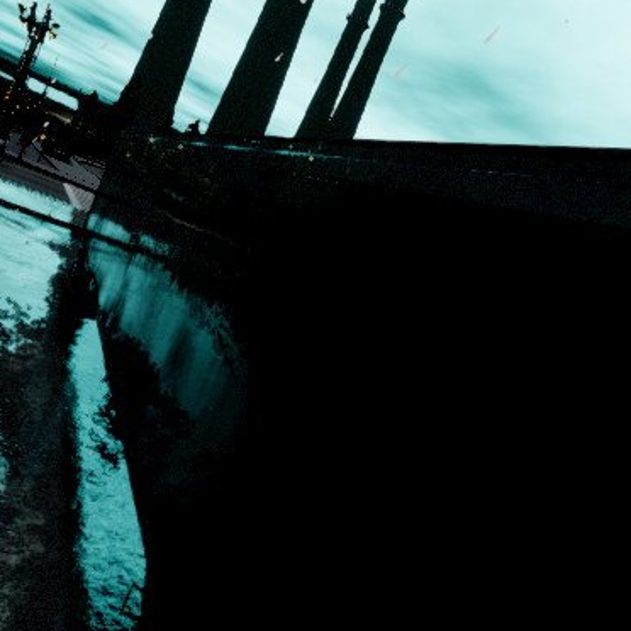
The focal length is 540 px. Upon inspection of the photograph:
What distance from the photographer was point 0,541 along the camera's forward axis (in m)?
4.78

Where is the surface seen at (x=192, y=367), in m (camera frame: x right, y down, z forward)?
(-0.90, 0.36, 3.92)

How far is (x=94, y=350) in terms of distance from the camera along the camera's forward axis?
10.0m

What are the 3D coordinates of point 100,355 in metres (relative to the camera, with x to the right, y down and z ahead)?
(-3.96, 0.69, 9.92)

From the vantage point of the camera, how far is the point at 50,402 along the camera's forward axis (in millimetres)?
7459

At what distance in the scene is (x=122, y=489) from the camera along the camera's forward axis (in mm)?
6290

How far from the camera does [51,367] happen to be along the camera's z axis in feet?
28.1

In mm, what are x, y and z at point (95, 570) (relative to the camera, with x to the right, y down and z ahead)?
(-1982, 2256, 4945)

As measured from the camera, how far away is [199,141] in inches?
239

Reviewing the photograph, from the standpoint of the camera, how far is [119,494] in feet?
20.2

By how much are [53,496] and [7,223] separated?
1360 cm

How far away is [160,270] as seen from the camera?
5.58 metres

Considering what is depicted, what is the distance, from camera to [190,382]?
3.85 meters
